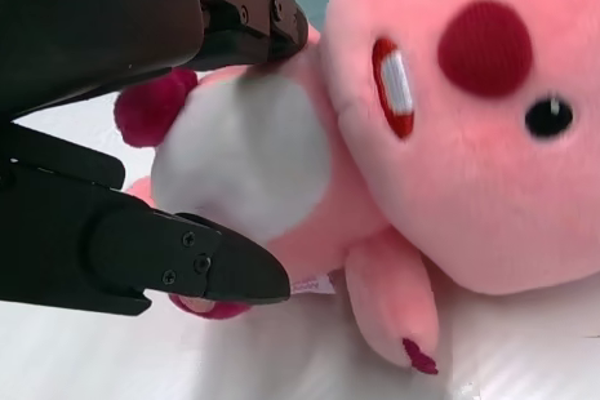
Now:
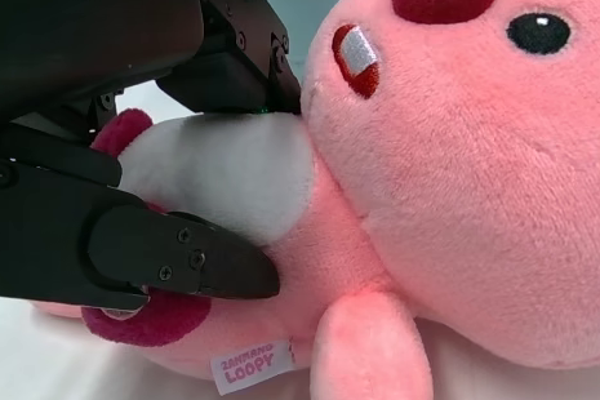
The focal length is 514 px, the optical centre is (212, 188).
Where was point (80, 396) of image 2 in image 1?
[176, 334]
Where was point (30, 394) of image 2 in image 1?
[138, 338]
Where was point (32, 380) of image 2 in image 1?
[137, 328]
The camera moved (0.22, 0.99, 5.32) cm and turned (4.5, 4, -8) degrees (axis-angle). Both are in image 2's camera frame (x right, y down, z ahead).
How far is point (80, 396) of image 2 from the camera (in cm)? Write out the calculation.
In image 1: (176, 334)
Lens distortion: small
Without the rotation = (176, 334) rotated by (-4.5, -4, 8) degrees = (115, 371)
Parallax in x = 115 - 80 = 35 px
Pixels from centre = 115 - 212 = -97 px
Depth = (focal length * move right - pixels from centre * move ahead) / parallax = (514 * 0.22 - (-97) * 5.32) / 35 = (113.08 - (-516.04)) / 35 = 629.12 / 35 = 18.0 cm
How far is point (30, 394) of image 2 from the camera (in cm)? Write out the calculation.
In image 1: (138, 338)
Lens distortion: small
Without the rotation = (138, 338) rotated by (-4.5, -4, 8) degrees = (75, 370)
Parallax in x = 75 - 30 = 45 px
Pixels from centre = 75 - 212 = -137 px
Depth = (focal length * move right - pixels from centre * move ahead) / parallax = (514 * 0.22 - (-137) * 5.32) / 45 = (113.08 - (-728.84)) / 45 = 841.92 / 45 = 18.7 cm
